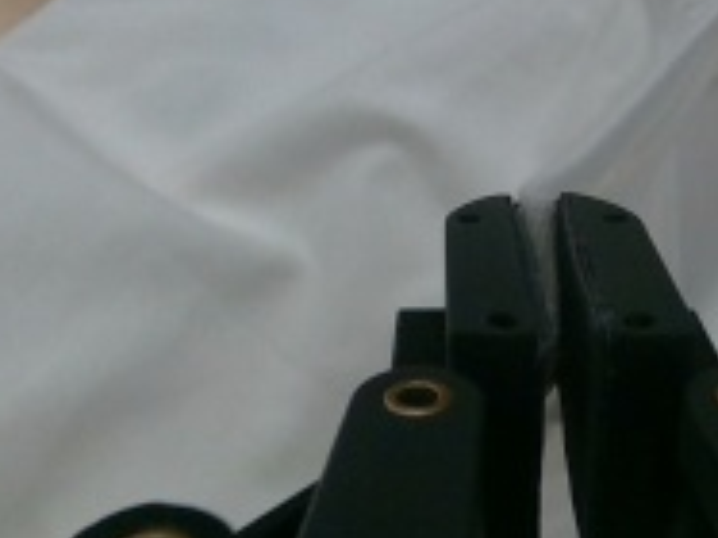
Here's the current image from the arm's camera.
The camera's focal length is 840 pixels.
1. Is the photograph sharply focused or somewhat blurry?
Somewhat blurry
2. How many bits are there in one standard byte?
Eight bits
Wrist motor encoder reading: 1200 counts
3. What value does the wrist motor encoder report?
The wrist motor encoder reports 1200 counts.
4. From where the camera stands, is the cloth at [228, 101] or the point at [673, 347] closer?
the point at [673, 347]
5. Estimate the camera's range to the point at [293, 144]. No need to be exact.
about 18 centimetres
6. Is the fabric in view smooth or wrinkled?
Wrinkled
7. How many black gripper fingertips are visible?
Two
